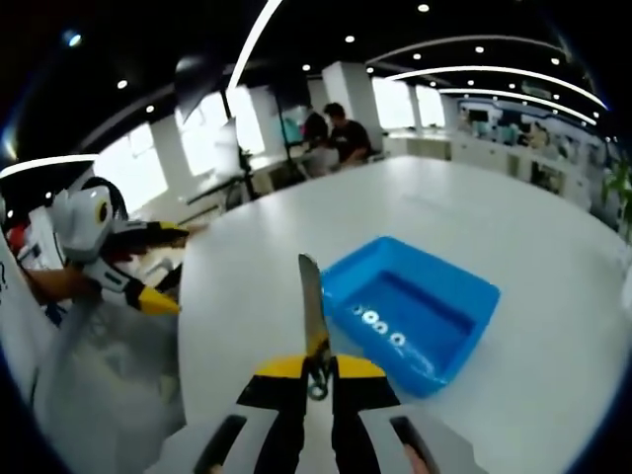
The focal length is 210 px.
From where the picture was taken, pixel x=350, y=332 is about 208 millimetres away.
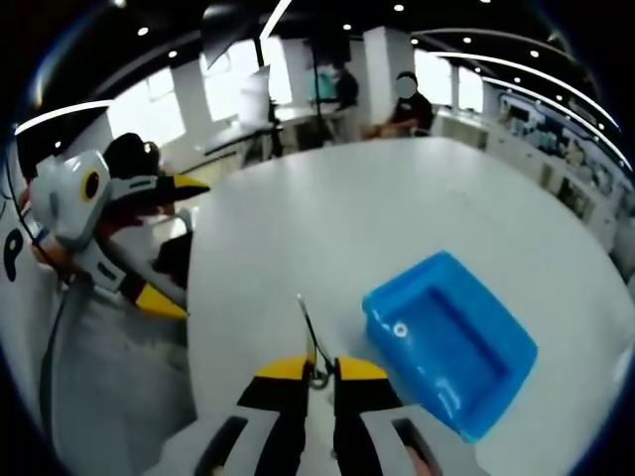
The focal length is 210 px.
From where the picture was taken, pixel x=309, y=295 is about 260 millimetres away.
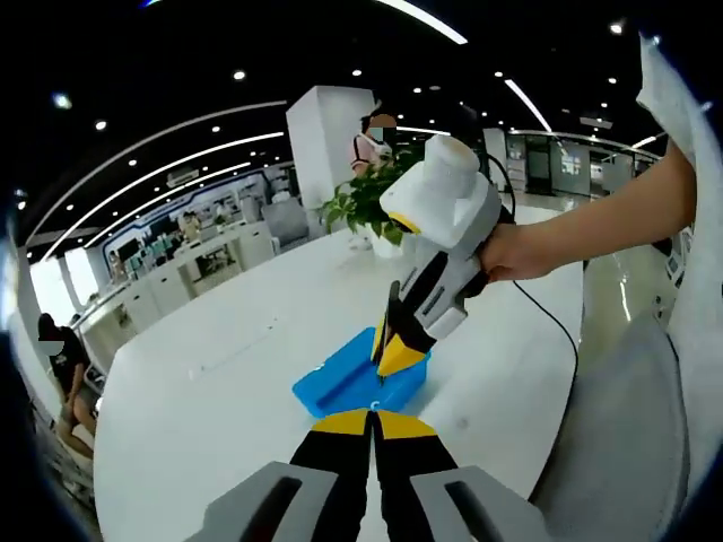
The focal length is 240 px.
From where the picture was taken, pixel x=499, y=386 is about 297 millimetres away.
